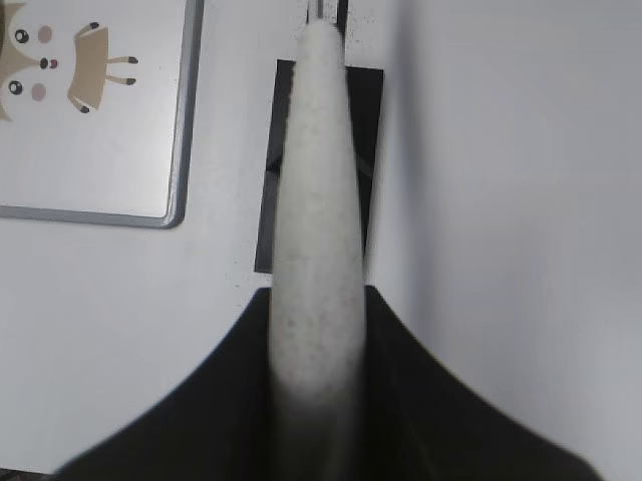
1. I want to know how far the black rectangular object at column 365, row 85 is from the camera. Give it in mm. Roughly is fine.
358 millimeters
